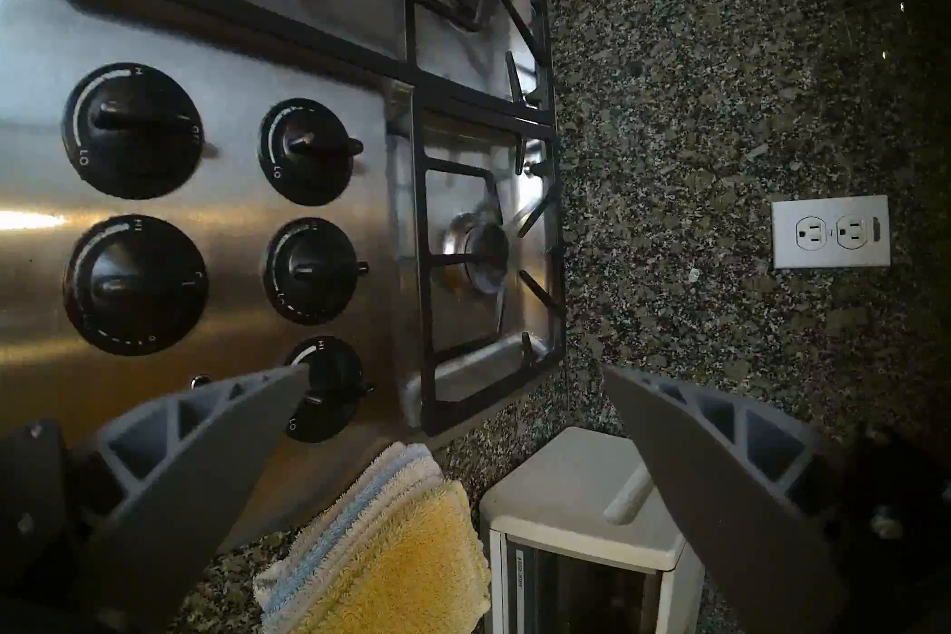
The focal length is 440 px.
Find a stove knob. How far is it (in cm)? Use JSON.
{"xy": [135, 275], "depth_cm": 19.6}
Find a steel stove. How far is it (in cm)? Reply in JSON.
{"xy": [256, 135], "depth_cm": 25.3}
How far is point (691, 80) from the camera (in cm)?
47.0
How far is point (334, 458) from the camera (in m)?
0.289
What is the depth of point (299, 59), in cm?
27.3
